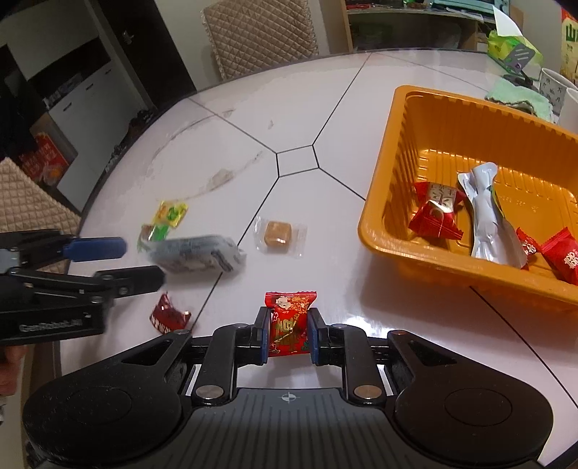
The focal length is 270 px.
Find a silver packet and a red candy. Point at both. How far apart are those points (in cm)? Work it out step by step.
Silver packet: pixel (483, 209), depth: about 17.6 cm
Red candy: pixel (289, 324), depth: about 13.7 cm
Gap in the image plane: about 17.4 cm
Depth gap = 17.6 - 13.7 = 3.9 cm
Distance = sqrt(gap in the image plane^2 + depth gap^2) = sqrt(17.4^2 + 3.9^2) = 17.8 cm
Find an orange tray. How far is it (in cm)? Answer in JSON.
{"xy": [382, 216], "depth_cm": 14.8}
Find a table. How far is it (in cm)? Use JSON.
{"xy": [385, 303], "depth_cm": 18.7}
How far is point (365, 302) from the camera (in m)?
0.191
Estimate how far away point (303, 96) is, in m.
0.381
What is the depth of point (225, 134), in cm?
36.9
